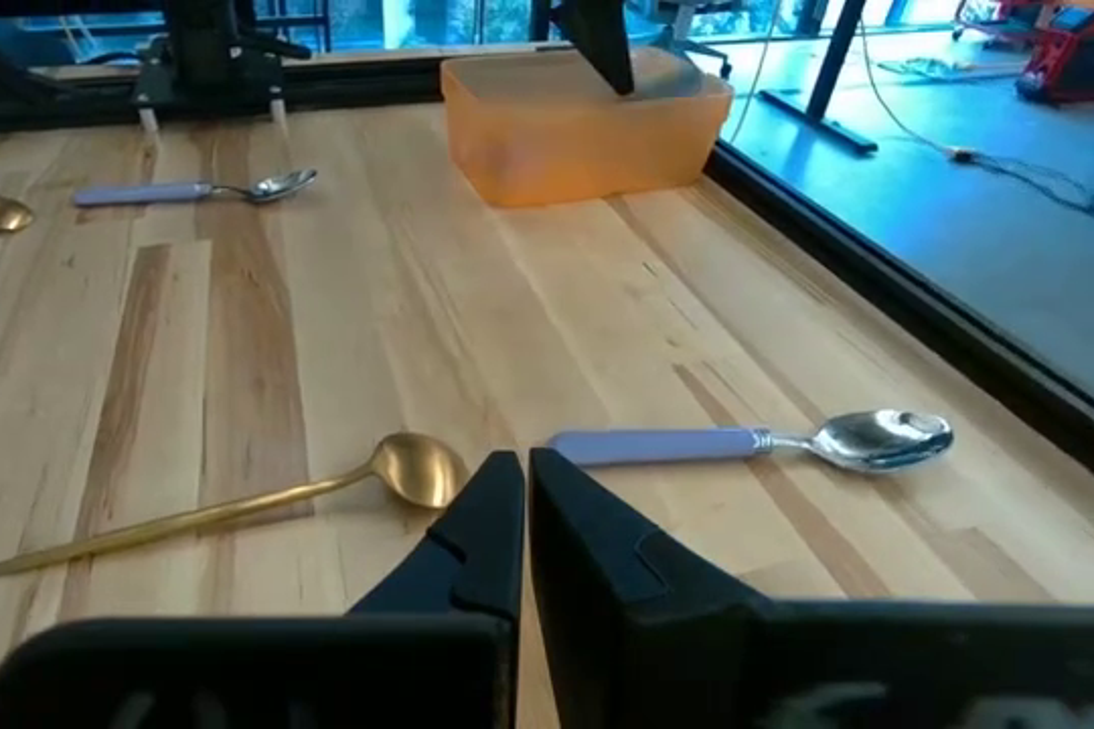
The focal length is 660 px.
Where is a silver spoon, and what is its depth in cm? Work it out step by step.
Position in the image: (878, 442)
Edges: (550, 441), (951, 441)
Size in the image = 951 - 550 = 401 px
True size ≈ 16.4 cm
Depth = focal length × true size / size in the image = 660 × 16.4 / 401 = 27.0 cm
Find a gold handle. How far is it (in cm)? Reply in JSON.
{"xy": [185, 523], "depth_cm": 24.8}
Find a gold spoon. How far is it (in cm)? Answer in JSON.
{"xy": [418, 466], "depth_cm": 26.0}
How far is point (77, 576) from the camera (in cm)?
23.2
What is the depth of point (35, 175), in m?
0.482
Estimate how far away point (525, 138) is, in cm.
42.3
